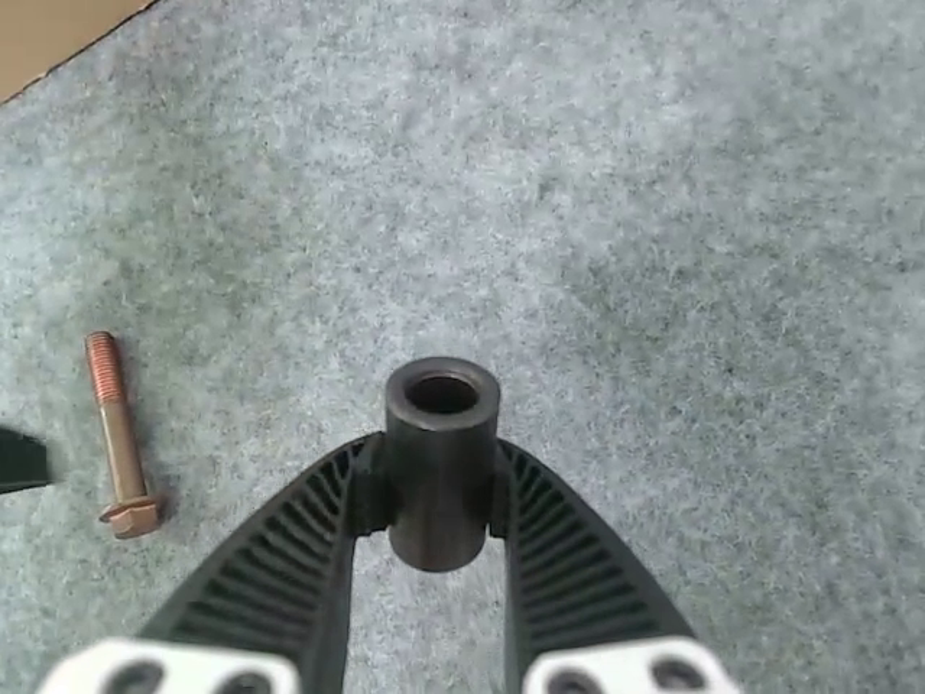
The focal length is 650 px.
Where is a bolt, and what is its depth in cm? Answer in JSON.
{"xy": [117, 435], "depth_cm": 22.5}
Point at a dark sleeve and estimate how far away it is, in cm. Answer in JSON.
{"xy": [441, 425], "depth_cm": 10.8}
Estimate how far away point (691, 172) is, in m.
0.21
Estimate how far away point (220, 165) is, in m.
0.25
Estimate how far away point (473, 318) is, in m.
0.22
